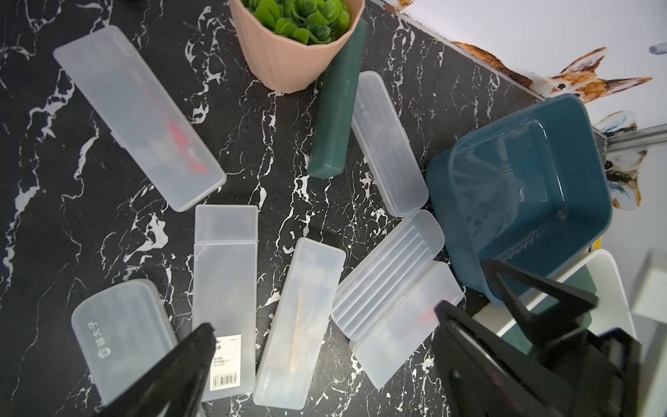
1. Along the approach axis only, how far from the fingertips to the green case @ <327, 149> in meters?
0.215
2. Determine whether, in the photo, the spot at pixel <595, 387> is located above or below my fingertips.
below
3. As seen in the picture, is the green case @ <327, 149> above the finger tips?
yes
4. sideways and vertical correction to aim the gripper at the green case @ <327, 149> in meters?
right: 0.002 and up: 0.015
